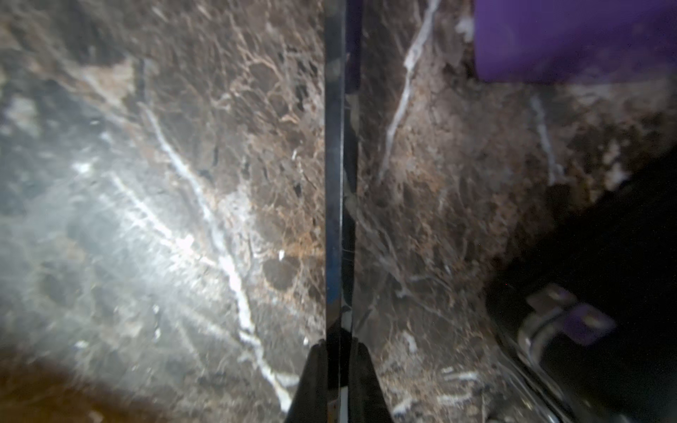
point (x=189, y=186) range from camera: 90 millimetres.
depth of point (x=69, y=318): 97 millimetres.
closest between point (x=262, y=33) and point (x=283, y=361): Point (x=262, y=33).
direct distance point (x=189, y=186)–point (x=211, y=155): 14 millimetres.
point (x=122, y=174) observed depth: 85 millimetres.
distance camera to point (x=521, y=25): 82 millimetres.
